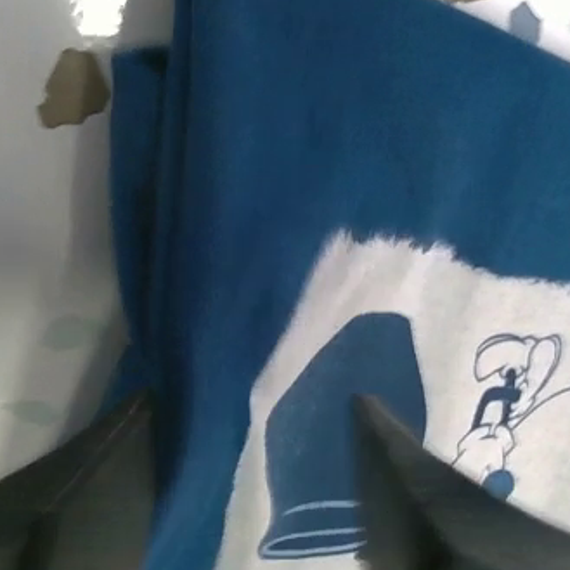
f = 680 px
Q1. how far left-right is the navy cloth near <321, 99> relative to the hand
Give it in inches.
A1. 0.7 right

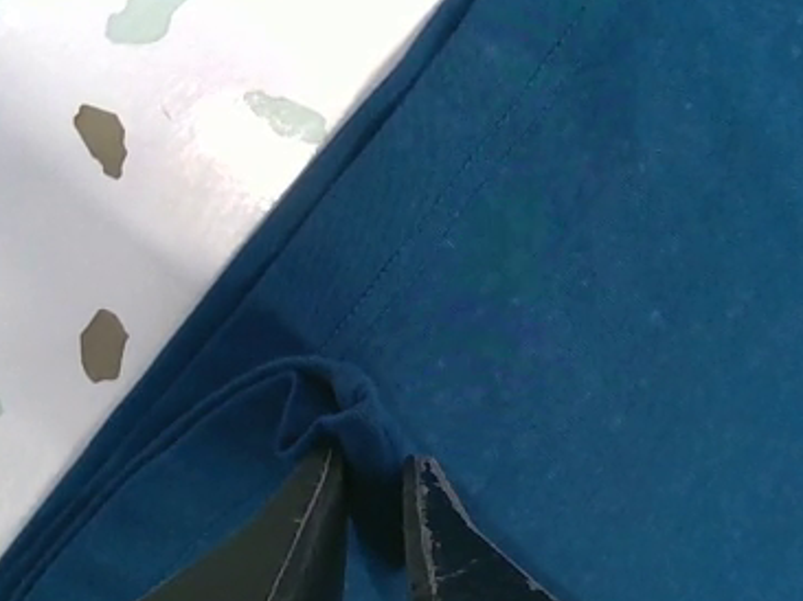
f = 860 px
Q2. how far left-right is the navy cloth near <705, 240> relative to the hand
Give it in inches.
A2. 3.0 right

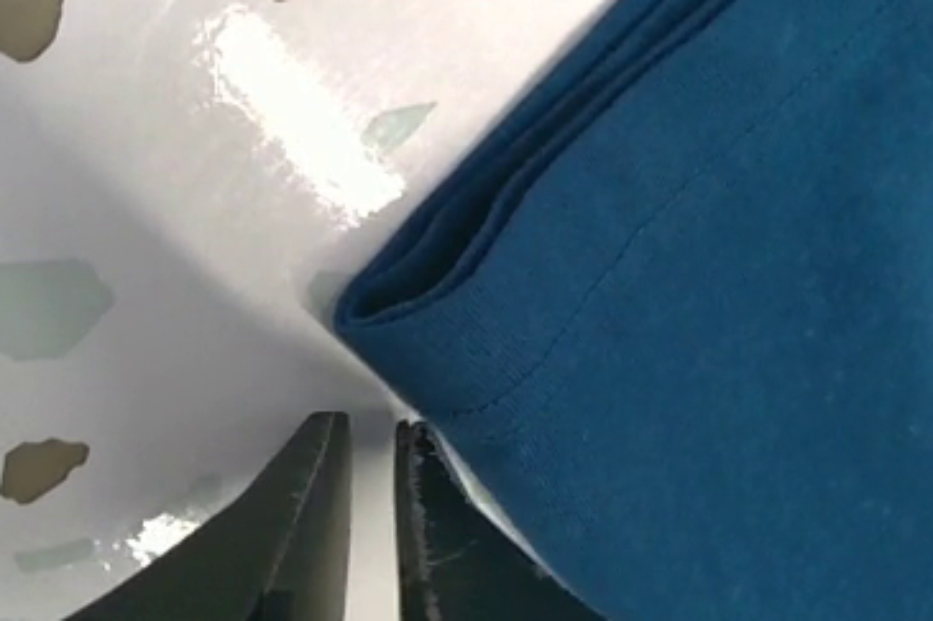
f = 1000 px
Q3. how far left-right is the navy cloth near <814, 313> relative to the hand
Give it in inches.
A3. 3.0 right

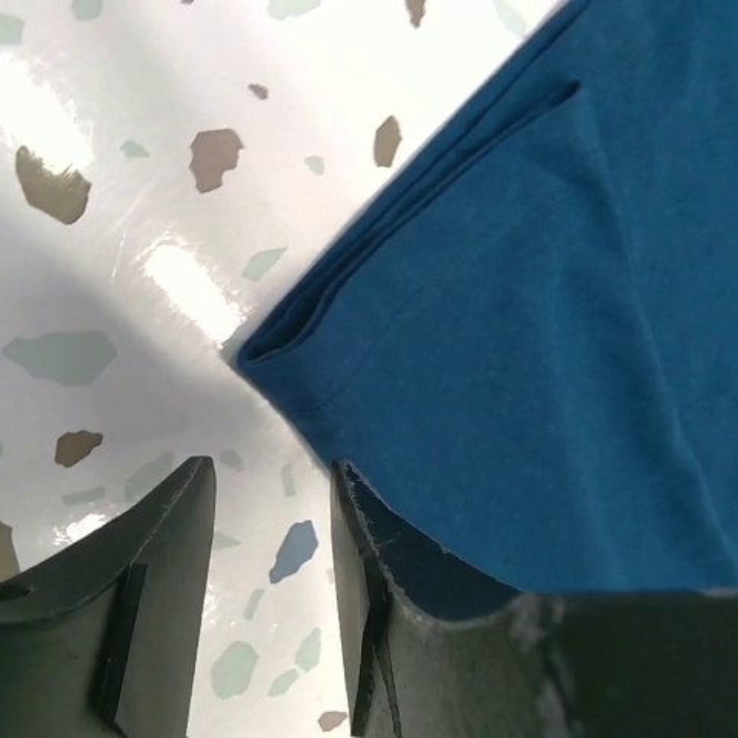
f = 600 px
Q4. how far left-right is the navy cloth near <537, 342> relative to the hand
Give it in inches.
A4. 3.4 right

